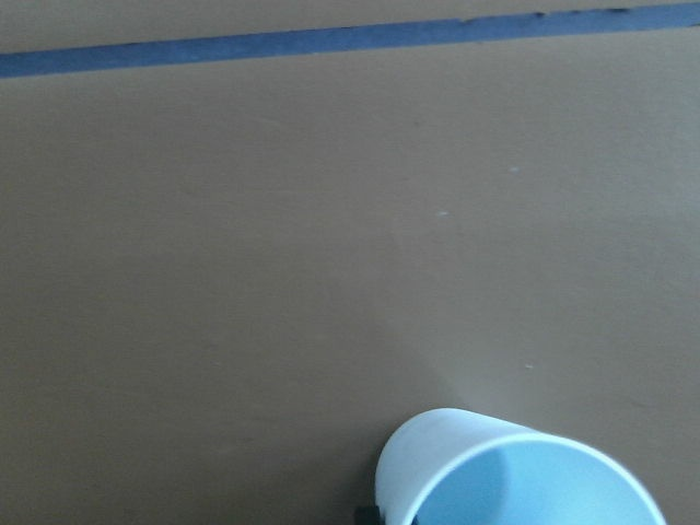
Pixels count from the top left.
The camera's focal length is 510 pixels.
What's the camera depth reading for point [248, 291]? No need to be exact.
Point [248, 291] has a depth from the camera of 208 millimeters.

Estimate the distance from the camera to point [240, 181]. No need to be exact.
In camera coordinates, point [240, 181] has a depth of 207 millimeters.

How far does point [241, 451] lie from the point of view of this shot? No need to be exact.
The distance between the camera and point [241, 451] comes out to 209 millimeters.

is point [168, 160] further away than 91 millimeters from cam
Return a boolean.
true

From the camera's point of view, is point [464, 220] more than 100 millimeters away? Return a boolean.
true

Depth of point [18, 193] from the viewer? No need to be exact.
Relative to the camera, point [18, 193] sits at a depth of 207 millimeters.

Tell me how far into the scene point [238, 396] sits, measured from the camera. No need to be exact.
Point [238, 396] lies at roughly 208 millimeters from the camera.

